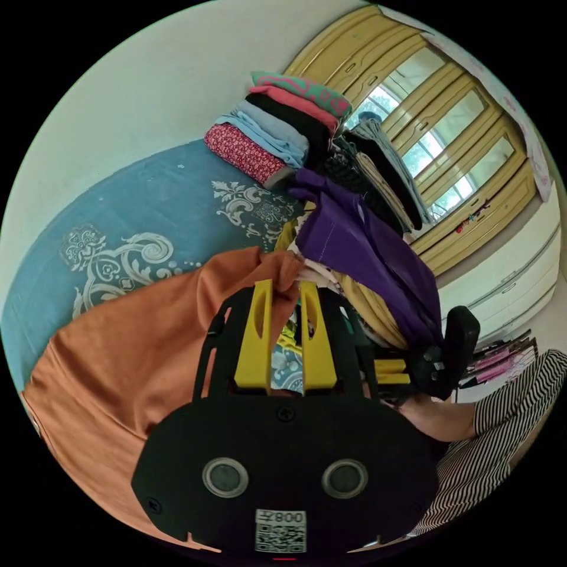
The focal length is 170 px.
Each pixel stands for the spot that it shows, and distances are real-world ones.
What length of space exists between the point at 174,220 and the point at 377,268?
407 millimetres

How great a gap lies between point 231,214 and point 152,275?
0.259 metres

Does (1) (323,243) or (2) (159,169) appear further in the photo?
(2) (159,169)

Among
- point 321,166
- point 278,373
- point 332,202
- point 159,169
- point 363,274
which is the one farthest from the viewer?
point 321,166

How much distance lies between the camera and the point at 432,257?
1.024m

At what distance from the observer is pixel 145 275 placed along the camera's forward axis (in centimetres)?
23.4

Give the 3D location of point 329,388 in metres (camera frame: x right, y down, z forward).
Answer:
(0.018, 0.042, 0.061)

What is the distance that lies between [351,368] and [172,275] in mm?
312

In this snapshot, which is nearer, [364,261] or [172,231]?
[364,261]

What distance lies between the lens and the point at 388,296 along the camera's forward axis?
0.187 m

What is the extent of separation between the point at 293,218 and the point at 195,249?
1.122ft

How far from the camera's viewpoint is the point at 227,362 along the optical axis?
0.223 feet

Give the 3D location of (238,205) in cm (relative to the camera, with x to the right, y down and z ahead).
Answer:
(-13.6, -23.9, 43.2)

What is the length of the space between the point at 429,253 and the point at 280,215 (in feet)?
4.175

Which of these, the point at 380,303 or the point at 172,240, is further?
the point at 172,240

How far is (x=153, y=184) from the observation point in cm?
31.5

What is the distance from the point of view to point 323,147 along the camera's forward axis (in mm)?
496

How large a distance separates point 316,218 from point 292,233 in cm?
22.0

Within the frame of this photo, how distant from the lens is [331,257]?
17.9cm

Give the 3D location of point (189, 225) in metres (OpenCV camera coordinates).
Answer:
(-0.217, -0.142, 0.325)

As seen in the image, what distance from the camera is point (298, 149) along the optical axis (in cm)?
44.7

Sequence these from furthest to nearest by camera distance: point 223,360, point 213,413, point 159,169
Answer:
point 159,169 → point 223,360 → point 213,413

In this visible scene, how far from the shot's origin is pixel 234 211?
414 mm
